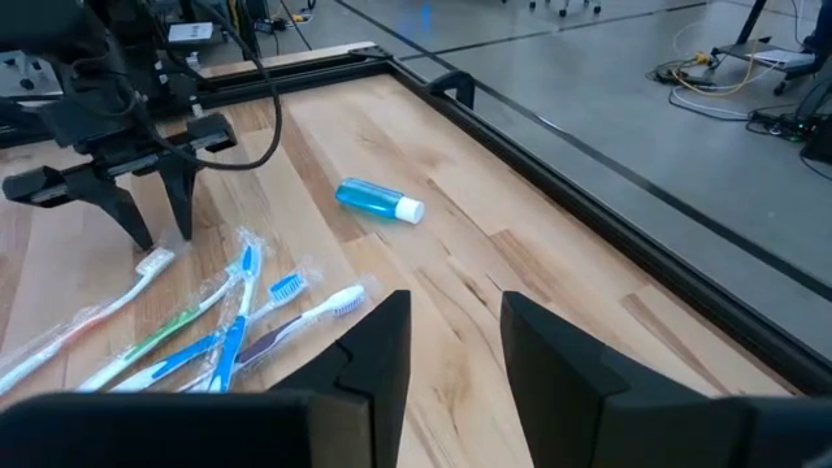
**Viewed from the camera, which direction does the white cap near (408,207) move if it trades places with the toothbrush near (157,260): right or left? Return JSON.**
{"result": "left"}

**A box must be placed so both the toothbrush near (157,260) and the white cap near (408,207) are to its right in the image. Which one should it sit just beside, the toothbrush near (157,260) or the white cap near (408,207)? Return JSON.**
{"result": "the toothbrush"}

